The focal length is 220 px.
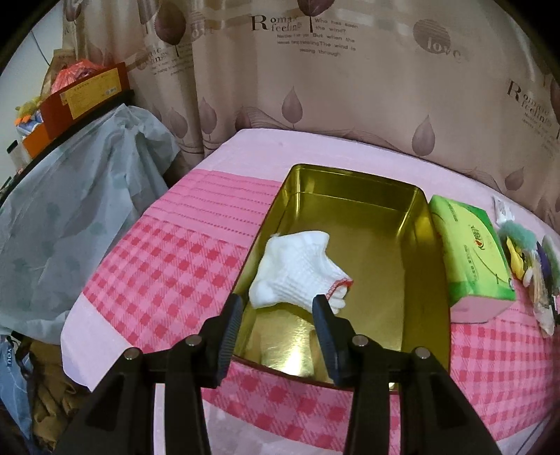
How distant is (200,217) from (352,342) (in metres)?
0.261

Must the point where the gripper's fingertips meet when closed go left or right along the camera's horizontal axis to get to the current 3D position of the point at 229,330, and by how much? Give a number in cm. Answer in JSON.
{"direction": "left", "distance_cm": 2.1}

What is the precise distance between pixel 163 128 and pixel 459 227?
815 millimetres

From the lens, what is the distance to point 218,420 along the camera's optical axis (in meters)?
0.126

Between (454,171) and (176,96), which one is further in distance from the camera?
(176,96)

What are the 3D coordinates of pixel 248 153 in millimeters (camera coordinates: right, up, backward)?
(-55, 172, -399)

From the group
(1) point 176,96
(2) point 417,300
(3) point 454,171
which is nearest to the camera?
(2) point 417,300

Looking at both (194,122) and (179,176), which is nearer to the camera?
(194,122)

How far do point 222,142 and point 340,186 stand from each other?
1.151 feet

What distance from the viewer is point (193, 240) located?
25.8 centimetres

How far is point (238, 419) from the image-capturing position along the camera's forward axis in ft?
0.416

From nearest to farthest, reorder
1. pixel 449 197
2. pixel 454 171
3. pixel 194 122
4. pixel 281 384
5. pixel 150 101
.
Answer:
pixel 281 384
pixel 449 197
pixel 454 171
pixel 194 122
pixel 150 101

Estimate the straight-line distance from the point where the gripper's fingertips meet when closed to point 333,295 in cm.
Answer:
5.3

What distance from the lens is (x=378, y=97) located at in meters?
0.325

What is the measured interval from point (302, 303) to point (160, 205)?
278 millimetres

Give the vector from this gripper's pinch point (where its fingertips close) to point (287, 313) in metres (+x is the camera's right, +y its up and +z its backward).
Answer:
(0.011, -0.031, -0.057)

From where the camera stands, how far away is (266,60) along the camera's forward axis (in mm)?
348

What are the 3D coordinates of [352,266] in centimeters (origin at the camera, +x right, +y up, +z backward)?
(8.1, -2.7, -21.8)

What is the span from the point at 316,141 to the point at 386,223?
0.253 meters

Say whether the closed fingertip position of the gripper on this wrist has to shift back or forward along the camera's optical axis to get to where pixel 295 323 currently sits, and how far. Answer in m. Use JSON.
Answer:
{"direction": "forward", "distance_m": 0.051}

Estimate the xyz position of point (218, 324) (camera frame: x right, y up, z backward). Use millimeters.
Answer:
(-26, -37, -88)

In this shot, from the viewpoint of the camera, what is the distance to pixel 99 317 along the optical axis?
185 mm

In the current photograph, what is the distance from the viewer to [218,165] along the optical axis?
376 millimetres

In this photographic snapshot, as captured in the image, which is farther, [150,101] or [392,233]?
[150,101]

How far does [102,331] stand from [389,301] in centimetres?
32.2

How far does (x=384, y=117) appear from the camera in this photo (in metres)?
0.351

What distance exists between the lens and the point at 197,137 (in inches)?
19.03
